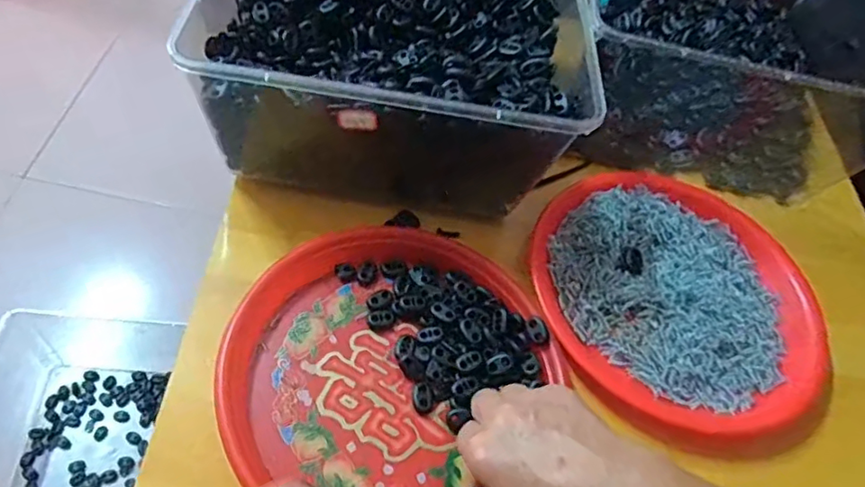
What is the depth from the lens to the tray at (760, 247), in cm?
45.7
